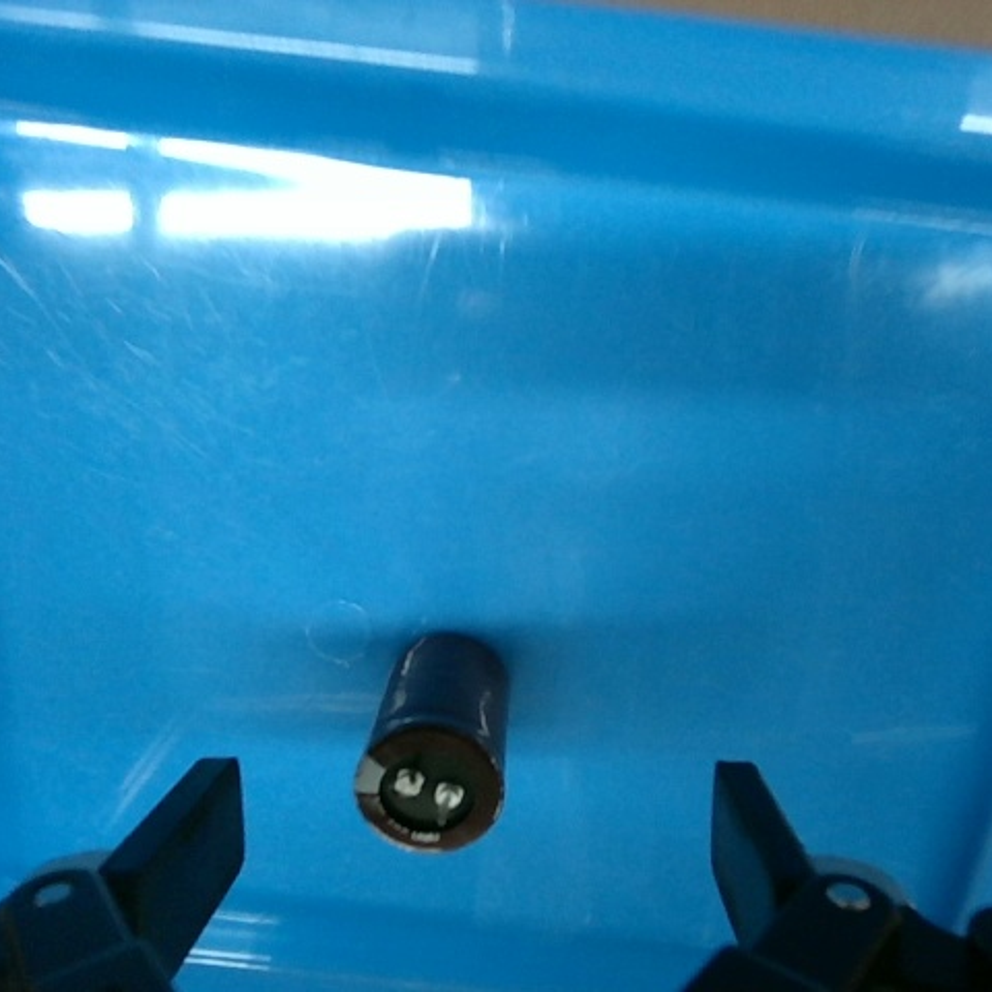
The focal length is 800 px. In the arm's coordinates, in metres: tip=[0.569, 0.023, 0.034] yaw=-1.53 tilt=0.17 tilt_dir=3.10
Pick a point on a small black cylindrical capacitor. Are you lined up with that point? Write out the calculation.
Small black cylindrical capacitor: at (432, 745)
Where the gripper would land: (477, 807)
Offset right in the image ≈ -0.007 m
Offset up in the image ≈ 0.017 m
Image right, in the arm's axes = (cos(yaw), sin(yaw)) = (cos(-1.53), sin(-1.53)) = (0.041, -0.999)
Image up, in the arm's axes = (-sin(yaw), cos(yaw)) = (0.999, 0.041)
Move = offset right × image right + offset up × image up = -0.007 × (0.041, -0.999) + 0.017 × (0.999, 0.041) = (0.017, 0.008) m
Goal = tip + move = (0.569, 0.023) + (0.017, 0.008) = (0.586, 0.031) m
Distance to move = √(0.017² + 0.008²) = 0.019 m
Lined up (within 0.02 m)? 0.019 < 0.02, so yes
